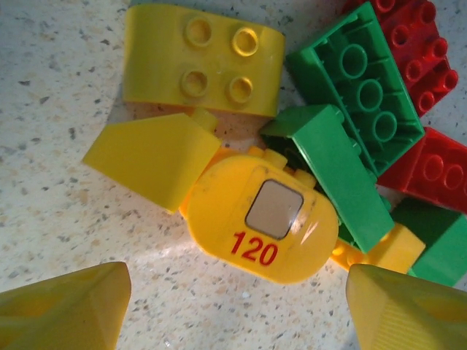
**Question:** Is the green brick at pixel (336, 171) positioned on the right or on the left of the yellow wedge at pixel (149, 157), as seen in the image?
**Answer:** Right.

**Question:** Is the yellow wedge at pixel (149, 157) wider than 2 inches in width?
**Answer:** No.

